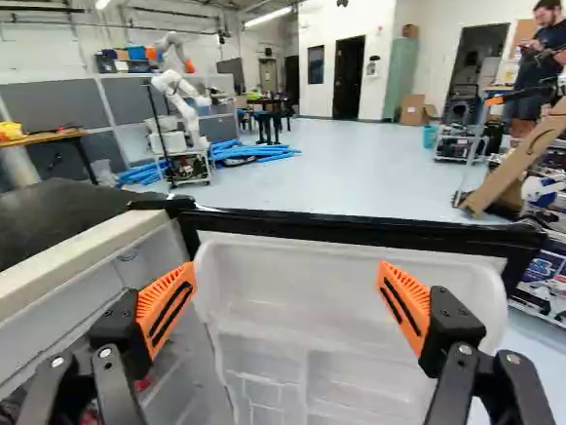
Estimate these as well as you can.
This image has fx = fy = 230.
Between the point at 301,190 and the point at 358,93, the lens is nearest to the point at 301,190.
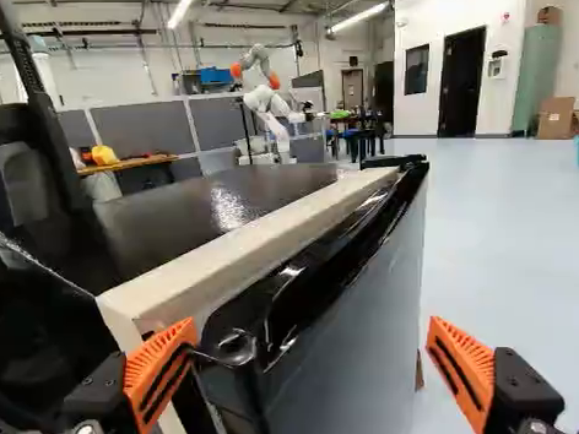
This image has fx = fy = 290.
Between the point at 238,228 and the point at 323,193, the lens is nearest to the point at 238,228.
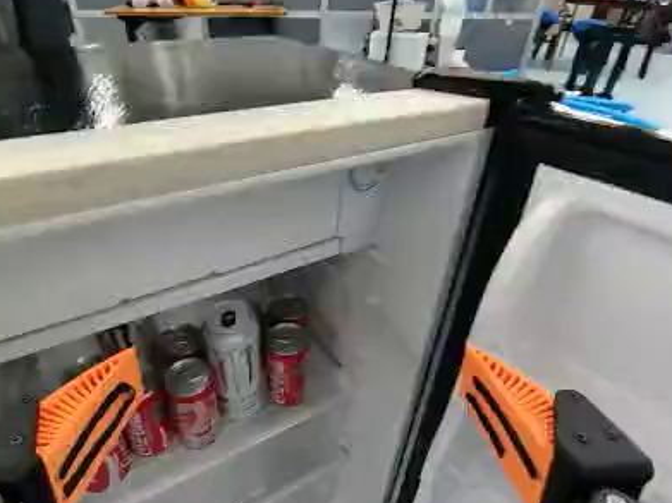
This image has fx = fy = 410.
Between the shelf near 250,442 and the point at 588,165, the lens is nearest to the point at 588,165.
